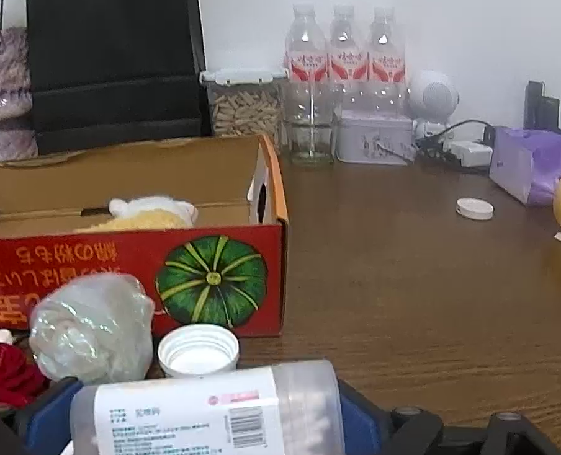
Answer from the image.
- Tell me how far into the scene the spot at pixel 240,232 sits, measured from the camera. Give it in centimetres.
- It's 23.2 cm away.
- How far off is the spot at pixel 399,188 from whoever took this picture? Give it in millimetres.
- Its depth is about 535 mm.
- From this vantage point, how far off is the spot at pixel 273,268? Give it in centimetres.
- The depth is 24.3 cm.
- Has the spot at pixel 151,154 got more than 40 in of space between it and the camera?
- No
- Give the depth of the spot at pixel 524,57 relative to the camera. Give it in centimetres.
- I'd say 70.8 cm.
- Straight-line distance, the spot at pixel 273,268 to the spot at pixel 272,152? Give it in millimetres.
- I'd say 157 mm.
